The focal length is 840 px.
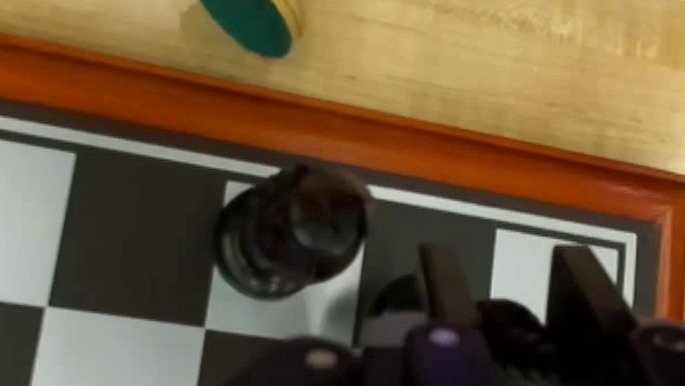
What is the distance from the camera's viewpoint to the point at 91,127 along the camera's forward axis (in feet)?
0.721

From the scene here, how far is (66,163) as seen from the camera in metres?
0.217

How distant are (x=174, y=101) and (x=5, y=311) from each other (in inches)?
2.76

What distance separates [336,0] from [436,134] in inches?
2.12

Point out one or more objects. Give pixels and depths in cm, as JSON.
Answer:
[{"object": "table", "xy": [657, 69], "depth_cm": 29.0}]

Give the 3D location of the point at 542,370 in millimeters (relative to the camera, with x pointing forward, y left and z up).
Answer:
(156, -38, -33)

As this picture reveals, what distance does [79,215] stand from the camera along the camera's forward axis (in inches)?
8.49

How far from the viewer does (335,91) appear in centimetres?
25.9

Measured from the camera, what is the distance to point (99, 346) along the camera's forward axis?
212 millimetres

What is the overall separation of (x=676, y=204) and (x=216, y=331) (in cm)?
15.3

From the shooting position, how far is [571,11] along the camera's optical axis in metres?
0.285

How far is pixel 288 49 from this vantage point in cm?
23.6

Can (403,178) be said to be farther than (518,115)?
No

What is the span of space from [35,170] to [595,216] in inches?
6.28

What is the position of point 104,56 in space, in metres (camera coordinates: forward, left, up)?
(0.229, 0.064, 0.037)

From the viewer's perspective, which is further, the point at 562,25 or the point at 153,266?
the point at 562,25

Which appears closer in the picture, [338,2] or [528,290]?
[528,290]

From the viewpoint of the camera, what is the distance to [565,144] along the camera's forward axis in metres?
0.275
